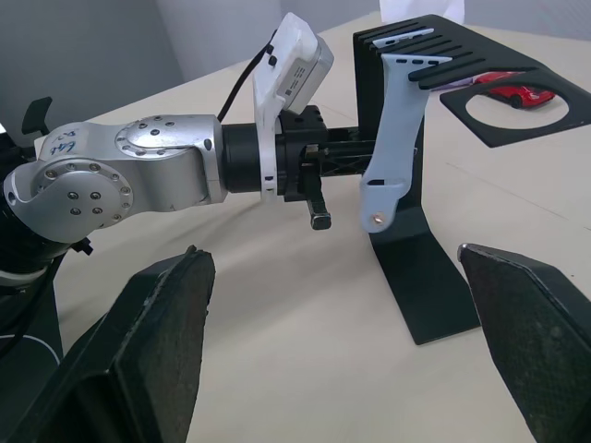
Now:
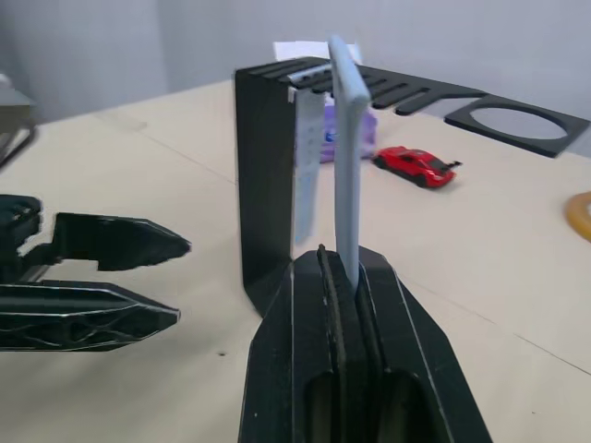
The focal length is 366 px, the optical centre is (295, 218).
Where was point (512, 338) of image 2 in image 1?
[573, 222]
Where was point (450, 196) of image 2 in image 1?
[546, 114]
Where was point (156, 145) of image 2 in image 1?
hidden
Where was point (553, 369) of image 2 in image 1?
out of view
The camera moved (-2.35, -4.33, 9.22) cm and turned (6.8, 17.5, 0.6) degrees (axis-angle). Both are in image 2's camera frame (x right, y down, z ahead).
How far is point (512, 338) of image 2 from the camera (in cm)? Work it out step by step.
Same point in image 1: (573, 222)
Lens distortion: small
Corrected for the turn = (573, 222) rotated by (-6.8, -17.5, -0.6) degrees = (428, 260)
Shift in x = 428 − 512 = -84 px
Pixels from centre = 428 − 295 = 133 px
Depth = (focal length × move right − pixels from centre × move ahead) / shift = (366 × (-2.35) − 133 × 9.22) / (-84) = (-860.1 − 1226.26) / (-84) = -2086.36 / (-84) = 24.8 cm
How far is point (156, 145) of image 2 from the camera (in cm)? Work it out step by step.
Same point in image 1: hidden, so can't triangulate
Estimated depth ≈ 50.0 cm
